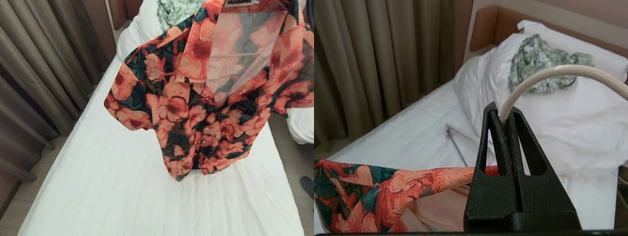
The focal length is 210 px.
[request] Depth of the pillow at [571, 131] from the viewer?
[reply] Depth: 94.0 centimeters.
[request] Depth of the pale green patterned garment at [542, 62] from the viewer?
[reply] Depth: 96.5 centimeters.
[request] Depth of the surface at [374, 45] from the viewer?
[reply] Depth: 153.2 centimeters.
